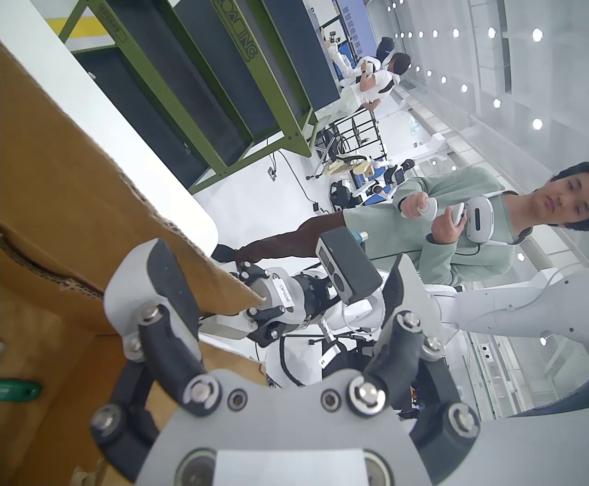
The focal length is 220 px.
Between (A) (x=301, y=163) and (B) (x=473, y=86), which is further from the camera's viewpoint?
(B) (x=473, y=86)

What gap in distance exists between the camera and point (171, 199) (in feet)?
1.43

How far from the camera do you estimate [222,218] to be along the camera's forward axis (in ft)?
4.73

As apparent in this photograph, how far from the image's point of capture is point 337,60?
2.38 metres

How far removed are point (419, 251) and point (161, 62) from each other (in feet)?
3.69

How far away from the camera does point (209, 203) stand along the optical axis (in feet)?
4.50

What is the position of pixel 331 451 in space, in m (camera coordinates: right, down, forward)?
(0.011, 0.050, 0.050)

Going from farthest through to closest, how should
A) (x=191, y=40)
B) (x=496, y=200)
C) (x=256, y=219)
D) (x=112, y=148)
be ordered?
(x=256, y=219) > (x=191, y=40) > (x=496, y=200) > (x=112, y=148)

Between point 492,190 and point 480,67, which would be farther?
point 480,67

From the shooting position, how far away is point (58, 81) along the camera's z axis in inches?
11.62

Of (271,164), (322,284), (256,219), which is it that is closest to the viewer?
(322,284)

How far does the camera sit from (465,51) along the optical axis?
11.860 ft

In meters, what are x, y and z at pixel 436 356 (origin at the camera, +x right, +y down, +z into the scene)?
(0.053, 0.039, 0.075)

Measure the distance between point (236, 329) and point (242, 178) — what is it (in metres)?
1.69

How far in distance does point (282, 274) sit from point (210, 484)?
0.22 meters

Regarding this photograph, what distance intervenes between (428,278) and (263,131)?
3.202 ft

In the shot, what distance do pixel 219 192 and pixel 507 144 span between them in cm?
495.1

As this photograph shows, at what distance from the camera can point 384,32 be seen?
4212 millimetres

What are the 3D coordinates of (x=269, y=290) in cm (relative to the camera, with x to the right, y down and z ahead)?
(-1.8, 4.7, 23.5)

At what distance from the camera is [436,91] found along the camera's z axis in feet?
15.45

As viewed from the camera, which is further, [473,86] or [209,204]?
[473,86]

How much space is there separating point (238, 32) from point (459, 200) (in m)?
0.83

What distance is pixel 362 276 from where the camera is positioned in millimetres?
185
